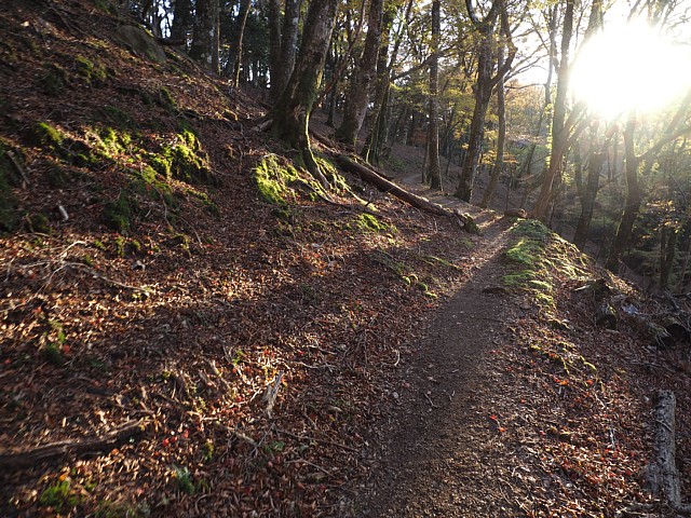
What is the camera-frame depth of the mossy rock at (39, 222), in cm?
359.6
